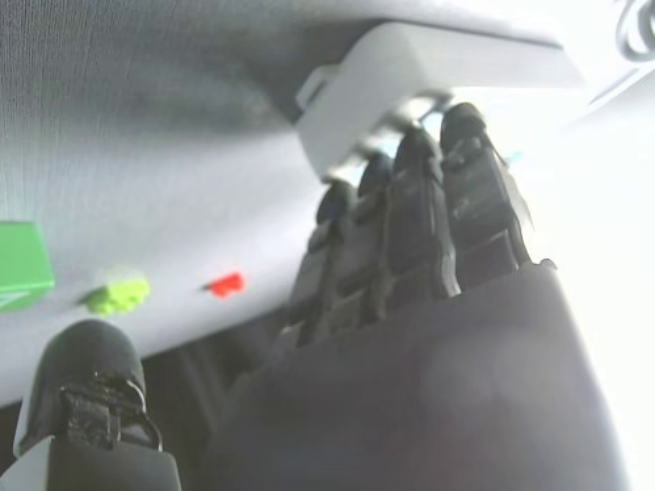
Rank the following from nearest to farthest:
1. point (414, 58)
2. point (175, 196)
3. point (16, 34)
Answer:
1. point (16, 34)
2. point (414, 58)
3. point (175, 196)

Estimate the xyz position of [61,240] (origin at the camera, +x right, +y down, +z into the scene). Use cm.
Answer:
(-12.8, -0.2, 20.8)

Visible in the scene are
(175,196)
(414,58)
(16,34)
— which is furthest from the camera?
(175,196)

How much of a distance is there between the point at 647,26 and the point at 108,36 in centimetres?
27.7

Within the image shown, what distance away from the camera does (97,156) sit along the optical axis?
162mm

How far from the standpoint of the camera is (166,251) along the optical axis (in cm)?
28.6

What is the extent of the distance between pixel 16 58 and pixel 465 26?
0.557 ft

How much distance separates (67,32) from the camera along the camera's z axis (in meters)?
0.11

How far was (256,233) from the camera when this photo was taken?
1.113 ft

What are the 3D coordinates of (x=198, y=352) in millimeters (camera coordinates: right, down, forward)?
(-229, 191, 764)

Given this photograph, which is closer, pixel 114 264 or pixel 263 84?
pixel 263 84

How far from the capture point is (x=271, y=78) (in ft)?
0.55

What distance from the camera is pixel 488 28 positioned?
0.671ft

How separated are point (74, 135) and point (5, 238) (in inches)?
2.28

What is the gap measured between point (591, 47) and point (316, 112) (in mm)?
205

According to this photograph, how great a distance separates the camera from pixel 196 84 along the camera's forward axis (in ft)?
0.49

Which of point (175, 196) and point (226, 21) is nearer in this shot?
point (226, 21)

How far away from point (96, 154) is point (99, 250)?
3.78 inches

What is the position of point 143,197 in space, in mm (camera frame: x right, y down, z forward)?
(-87, -23, 206)

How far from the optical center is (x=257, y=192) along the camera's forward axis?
0.861ft

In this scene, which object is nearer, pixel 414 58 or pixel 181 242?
pixel 414 58

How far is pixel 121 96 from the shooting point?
0.14 metres

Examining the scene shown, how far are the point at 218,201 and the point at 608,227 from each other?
64.6 centimetres
